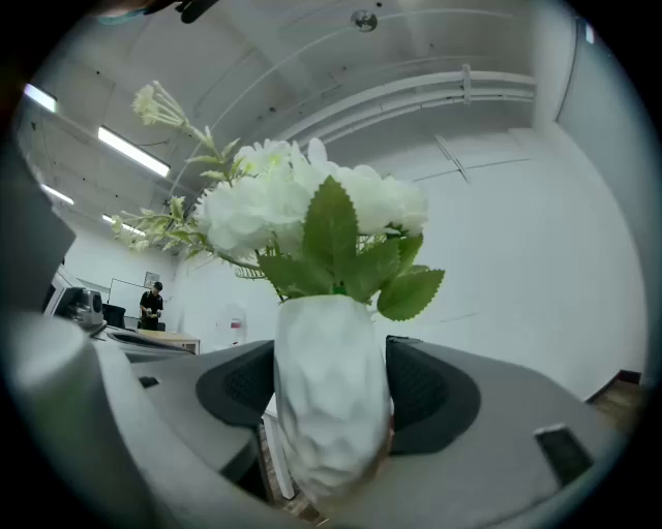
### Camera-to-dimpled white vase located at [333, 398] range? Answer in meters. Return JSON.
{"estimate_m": 0.05}

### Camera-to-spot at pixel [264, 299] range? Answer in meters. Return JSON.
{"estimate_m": 1.82}

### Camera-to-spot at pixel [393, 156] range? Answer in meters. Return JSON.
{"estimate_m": 1.58}

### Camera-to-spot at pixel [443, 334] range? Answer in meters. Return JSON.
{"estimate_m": 0.92}

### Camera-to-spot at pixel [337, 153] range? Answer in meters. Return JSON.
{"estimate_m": 2.03}

